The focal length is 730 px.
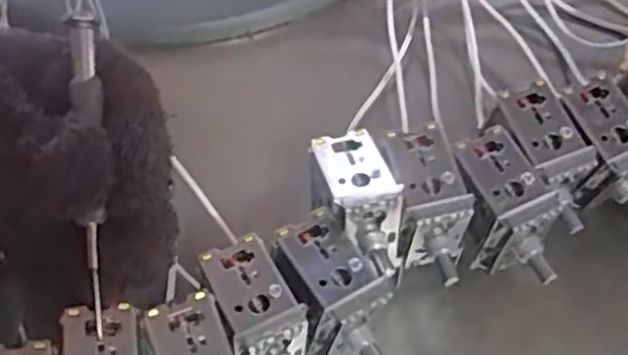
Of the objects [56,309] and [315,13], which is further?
[315,13]

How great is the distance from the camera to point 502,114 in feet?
0.873

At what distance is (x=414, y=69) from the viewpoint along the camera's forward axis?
1.160 feet

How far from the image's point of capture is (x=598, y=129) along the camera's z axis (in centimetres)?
26.3

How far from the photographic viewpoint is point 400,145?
260mm

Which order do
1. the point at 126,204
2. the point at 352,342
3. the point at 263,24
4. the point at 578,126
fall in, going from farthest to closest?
the point at 263,24
the point at 578,126
the point at 352,342
the point at 126,204

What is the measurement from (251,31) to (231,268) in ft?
0.519

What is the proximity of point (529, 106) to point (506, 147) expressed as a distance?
0.81 inches

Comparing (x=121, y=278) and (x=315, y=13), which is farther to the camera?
(x=315, y=13)

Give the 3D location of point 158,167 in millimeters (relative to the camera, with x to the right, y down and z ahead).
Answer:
(-46, -3, 219)

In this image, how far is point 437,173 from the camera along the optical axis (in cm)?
25.3

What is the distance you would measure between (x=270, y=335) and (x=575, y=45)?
0.226 m

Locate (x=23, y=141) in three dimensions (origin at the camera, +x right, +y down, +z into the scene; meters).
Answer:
(-0.081, -0.010, 0.204)

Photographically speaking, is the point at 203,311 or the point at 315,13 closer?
the point at 203,311

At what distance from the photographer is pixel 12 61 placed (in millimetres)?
223

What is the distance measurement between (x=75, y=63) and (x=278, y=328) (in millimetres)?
102

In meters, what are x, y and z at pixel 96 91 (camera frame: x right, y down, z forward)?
(-0.067, -0.027, 0.227)

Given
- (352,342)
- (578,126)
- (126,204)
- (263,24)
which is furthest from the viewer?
(263,24)

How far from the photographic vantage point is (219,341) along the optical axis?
222 millimetres

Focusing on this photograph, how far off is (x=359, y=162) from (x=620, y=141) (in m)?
0.095

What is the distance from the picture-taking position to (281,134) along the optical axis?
1.090 ft

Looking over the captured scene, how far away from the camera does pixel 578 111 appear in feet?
0.873

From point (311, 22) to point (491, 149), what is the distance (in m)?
0.142
